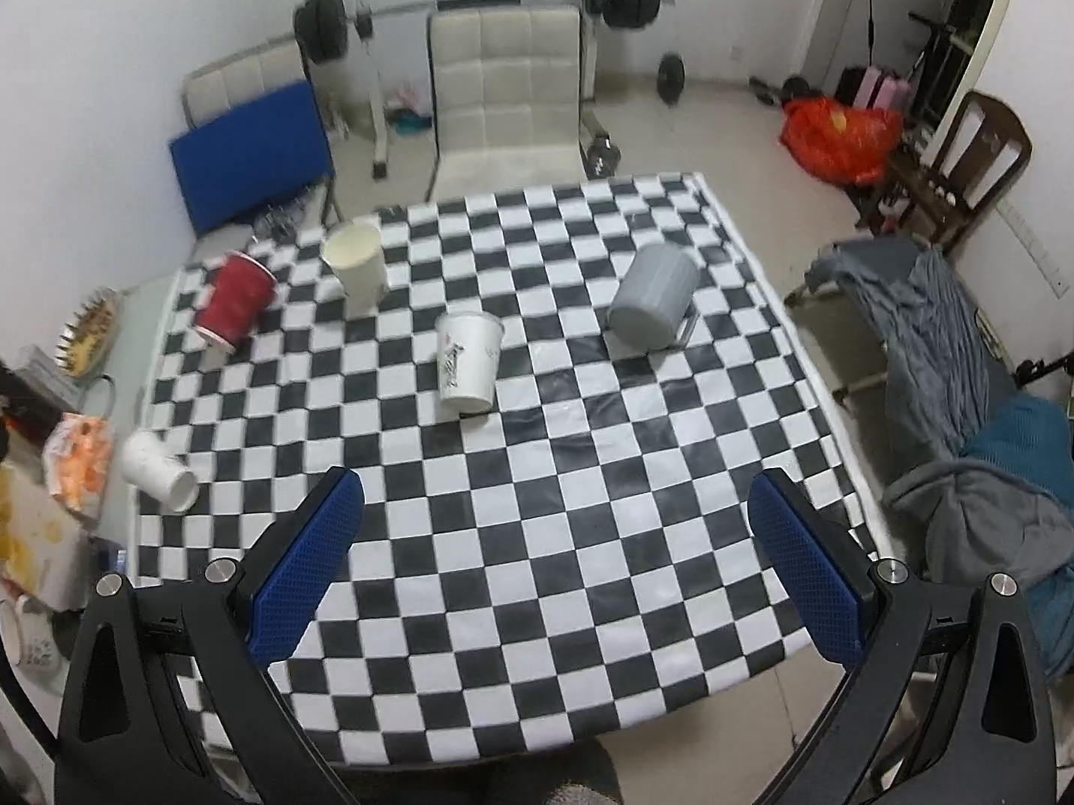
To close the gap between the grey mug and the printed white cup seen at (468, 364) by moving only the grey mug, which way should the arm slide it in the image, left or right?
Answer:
left
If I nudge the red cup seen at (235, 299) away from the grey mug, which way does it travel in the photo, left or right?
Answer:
left
